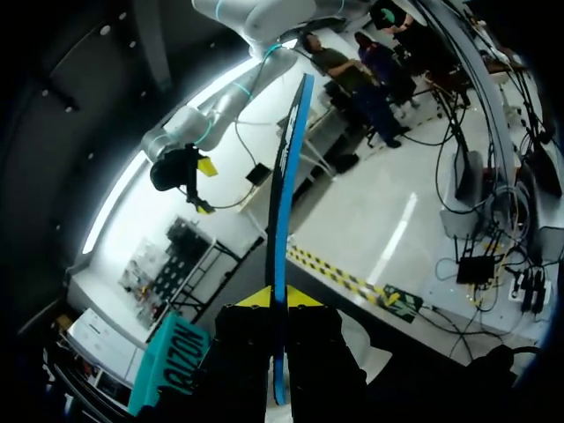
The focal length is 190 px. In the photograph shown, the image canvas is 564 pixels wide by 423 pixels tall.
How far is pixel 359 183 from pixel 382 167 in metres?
0.344

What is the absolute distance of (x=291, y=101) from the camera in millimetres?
3099

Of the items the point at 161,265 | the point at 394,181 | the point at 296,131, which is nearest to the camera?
the point at 296,131

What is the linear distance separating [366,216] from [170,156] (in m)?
1.627

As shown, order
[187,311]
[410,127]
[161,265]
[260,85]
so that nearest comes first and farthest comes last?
[260,85]
[410,127]
[161,265]
[187,311]

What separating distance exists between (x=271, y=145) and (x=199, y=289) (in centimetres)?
278.8

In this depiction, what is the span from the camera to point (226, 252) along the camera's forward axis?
2858 mm

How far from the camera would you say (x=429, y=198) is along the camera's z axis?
3.452ft

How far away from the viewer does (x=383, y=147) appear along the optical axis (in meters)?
2.106

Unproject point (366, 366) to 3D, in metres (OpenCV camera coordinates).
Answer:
(0.095, 0.165, 0.138)

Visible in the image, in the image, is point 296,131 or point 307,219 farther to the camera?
point 307,219

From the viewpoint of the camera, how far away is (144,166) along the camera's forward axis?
2.462 meters

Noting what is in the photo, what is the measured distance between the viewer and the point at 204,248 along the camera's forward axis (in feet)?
8.054

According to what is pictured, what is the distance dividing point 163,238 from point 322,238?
2.441 meters

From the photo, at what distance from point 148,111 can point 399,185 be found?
11.573 ft

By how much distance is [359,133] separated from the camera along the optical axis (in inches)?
123.76

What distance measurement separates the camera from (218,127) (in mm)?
548

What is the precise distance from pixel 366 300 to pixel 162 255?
282.0 cm

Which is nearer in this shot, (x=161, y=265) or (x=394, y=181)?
(x=394, y=181)

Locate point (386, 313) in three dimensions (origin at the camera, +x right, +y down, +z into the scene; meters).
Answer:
(0.600, 0.546, 0.821)

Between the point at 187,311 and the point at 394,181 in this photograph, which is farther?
the point at 187,311

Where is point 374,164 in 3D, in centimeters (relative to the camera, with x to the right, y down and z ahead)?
(117.6, -64.4, 203.1)

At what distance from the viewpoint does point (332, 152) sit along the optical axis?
3.359 meters
